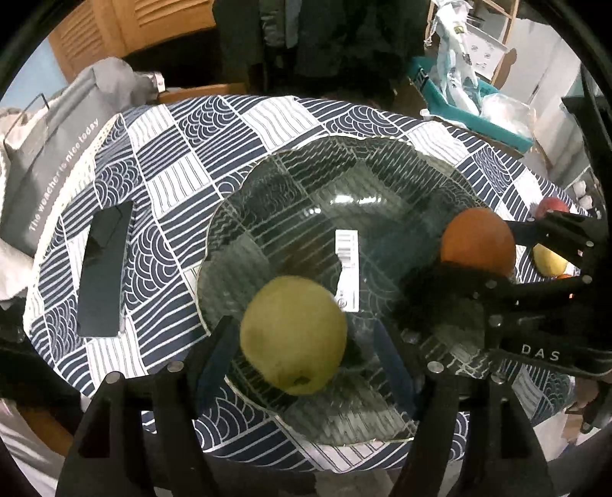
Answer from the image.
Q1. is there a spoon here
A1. nope

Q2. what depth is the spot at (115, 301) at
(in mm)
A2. 173 mm

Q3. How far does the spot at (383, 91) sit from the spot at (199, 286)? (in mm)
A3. 735 mm

